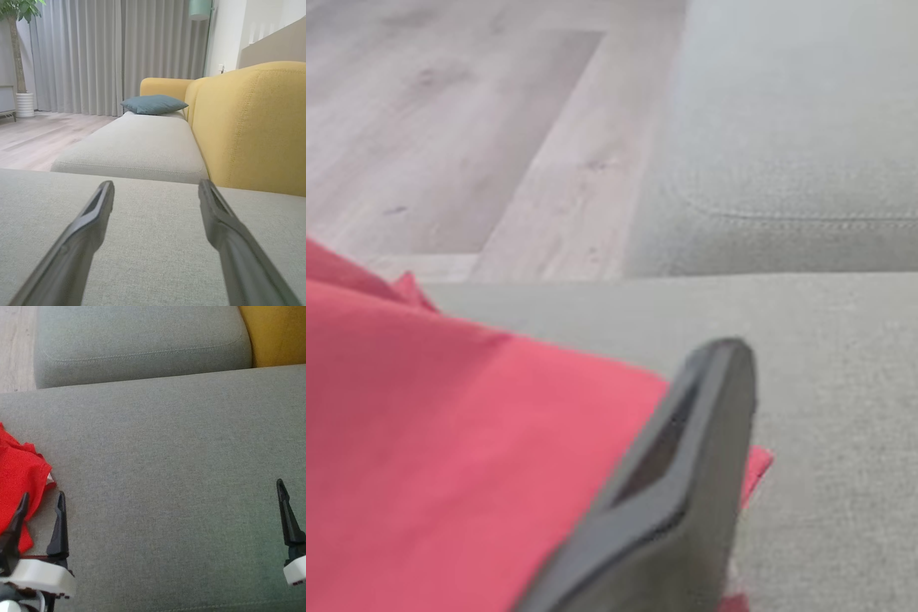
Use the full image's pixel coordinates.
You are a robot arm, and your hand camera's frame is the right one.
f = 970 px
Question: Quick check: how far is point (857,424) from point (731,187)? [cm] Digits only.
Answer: 35.0

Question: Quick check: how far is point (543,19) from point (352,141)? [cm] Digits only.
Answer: 93.0

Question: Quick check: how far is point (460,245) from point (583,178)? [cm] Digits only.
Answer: 28.0

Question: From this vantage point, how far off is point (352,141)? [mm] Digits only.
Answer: 1828

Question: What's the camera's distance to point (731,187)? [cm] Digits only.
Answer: 68.6

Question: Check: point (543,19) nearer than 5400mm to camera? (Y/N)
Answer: Y

